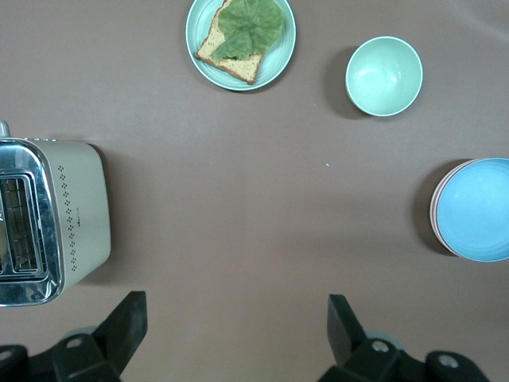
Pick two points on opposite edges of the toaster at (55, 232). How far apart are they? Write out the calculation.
Actual span ≈ 25.0 cm
Edges: (55, 139), (55, 298)
Apparent span = 298 − 139 = 159 px
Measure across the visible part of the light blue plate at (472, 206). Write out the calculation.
Actual span ≈ 18.7 cm
Edges: (472, 162), (472, 259)
Apparent span = 259 − 162 = 97 px
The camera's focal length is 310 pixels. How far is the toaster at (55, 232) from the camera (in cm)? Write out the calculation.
Depth = focal length × actual span ÷ apparent span = 310 × 25.0 ÷ 159 = 48.7 cm
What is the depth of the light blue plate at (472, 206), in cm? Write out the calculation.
Depth = focal length × actual span ÷ apparent span = 310 × 18.7 ÷ 97 = 59.8 cm
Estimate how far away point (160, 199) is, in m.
0.614
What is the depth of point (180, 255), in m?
0.630
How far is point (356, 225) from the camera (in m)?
0.623
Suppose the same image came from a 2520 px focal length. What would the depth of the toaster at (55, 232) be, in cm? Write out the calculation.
Depth = focal length × actual span ÷ apparent span = 2520 × 25.0 ÷ 159 = 396.2 cm
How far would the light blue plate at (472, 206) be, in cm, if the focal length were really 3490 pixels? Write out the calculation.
Depth = focal length × actual span ÷ apparent span = 3490 × 18.7 ÷ 97 = 672.8 cm
